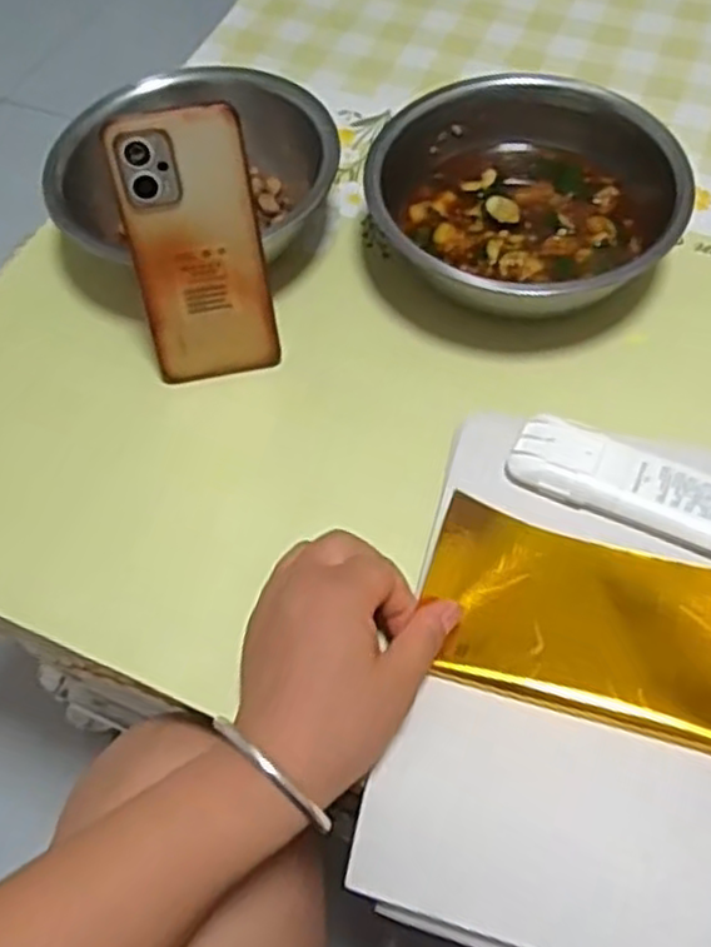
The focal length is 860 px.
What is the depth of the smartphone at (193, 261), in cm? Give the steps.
Edges: (168, 110), (216, 377)
Physical span across the view ≈ 16.0 cm
Apparent span = sqrt((216 - 168)^2 + (377 - 110)^2) = 271 px
Depth = focal length * physical span / apparent span = 860 * 16.0 / 271 = 50.8 cm
